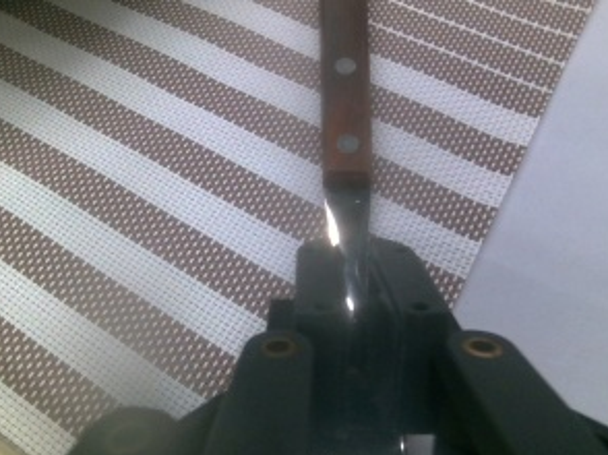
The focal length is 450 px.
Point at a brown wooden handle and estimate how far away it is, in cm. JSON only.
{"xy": [346, 143], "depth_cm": 9.9}
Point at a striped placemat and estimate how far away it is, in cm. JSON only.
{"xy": [98, 176], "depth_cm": 12.9}
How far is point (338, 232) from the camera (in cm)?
9.6
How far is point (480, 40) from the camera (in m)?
0.14
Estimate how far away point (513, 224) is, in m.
0.12
